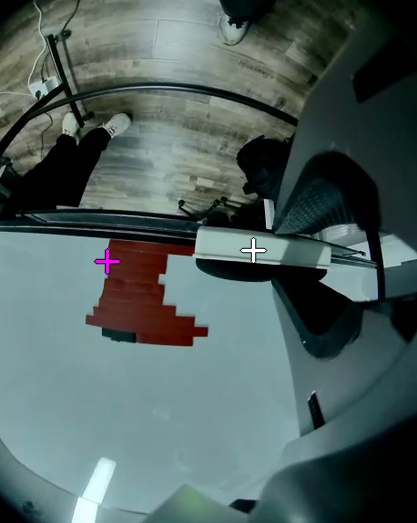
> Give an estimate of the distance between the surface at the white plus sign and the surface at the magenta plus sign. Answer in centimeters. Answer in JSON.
{"result_cm": 12.5}
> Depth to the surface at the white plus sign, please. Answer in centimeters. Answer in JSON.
{"result_cm": 9.3}
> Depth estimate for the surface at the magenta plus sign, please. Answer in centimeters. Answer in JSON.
{"result_cm": 11.0}
